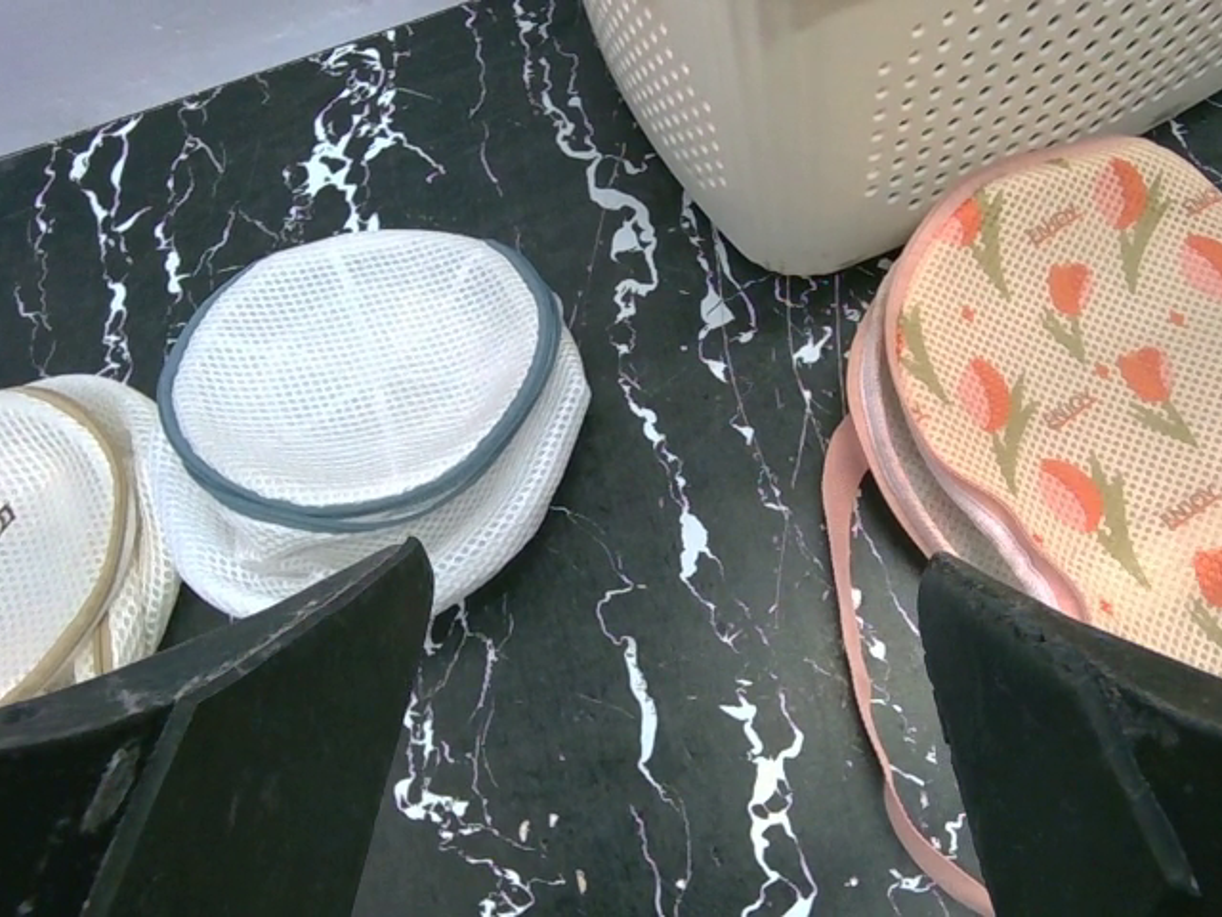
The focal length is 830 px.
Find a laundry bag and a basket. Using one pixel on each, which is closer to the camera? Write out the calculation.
Laundry bag: pixel (371, 396), depth ≈ 35.0 cm
Basket: pixel (821, 106), depth ≈ 26.8 cm
Comparison: 26.8 < 35.0
Closer: basket
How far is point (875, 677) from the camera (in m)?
0.311
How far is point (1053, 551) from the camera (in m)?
0.278
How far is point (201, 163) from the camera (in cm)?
46.8
